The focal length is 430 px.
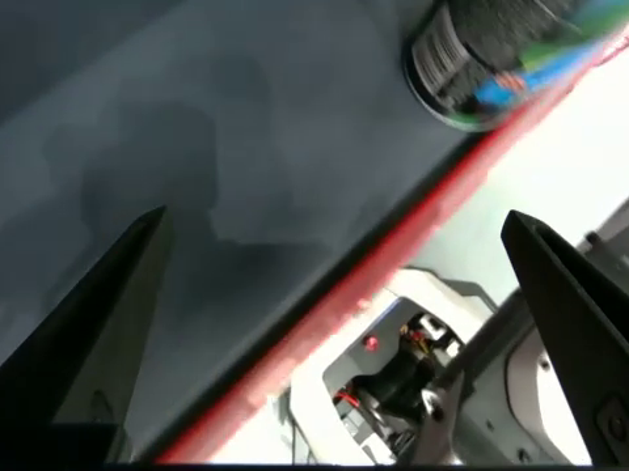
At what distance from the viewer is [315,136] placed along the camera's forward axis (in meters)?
0.20

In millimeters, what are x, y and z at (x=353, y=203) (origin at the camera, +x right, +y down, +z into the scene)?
(18, -15, 200)

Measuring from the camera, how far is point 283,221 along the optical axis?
0.631 ft

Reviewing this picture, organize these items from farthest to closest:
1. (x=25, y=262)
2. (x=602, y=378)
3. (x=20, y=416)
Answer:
(x=25, y=262) → (x=602, y=378) → (x=20, y=416)

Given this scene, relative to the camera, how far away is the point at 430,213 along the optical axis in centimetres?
21.4

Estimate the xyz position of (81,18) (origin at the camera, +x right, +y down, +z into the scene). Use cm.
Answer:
(-10.4, -9.6, 19.1)

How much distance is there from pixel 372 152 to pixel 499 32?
0.233 ft

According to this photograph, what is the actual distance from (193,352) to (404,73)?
0.542 ft

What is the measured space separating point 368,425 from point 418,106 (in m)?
0.85

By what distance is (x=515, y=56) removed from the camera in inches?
6.48

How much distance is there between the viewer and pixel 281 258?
0.19m

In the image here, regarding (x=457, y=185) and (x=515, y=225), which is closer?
(x=515, y=225)

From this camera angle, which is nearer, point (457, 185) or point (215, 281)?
point (215, 281)

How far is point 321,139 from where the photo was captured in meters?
0.20

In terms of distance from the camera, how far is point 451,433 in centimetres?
30.8

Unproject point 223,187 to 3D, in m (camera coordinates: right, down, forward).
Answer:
(-0.040, -0.021, 0.190)

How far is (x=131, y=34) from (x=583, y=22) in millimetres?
180

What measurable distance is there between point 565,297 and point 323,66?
6.13 inches

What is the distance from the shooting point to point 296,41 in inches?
8.22

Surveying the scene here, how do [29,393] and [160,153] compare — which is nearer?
[29,393]

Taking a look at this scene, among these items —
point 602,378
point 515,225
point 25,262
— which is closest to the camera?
point 602,378

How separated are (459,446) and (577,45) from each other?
0.27 metres

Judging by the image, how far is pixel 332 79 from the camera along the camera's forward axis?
0.21m
